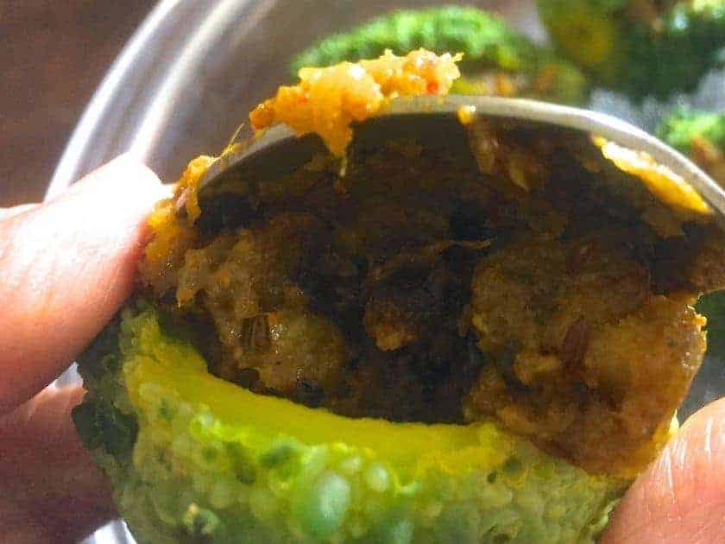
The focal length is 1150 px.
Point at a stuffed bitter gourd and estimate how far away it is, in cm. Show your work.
Pixel: (468, 37)
Edge pixels: (302, 52), (584, 77)
Apparent size = √((584 − 302)² + (77 − 52)²) = 283 px
Actual size ≈ 5.8 cm
Distance = focal length × actual size ÷ apparent size = 1150 × 5.8 ÷ 283 = 23.6 cm
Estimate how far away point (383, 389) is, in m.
0.138
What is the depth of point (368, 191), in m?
0.135
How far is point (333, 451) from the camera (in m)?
0.123
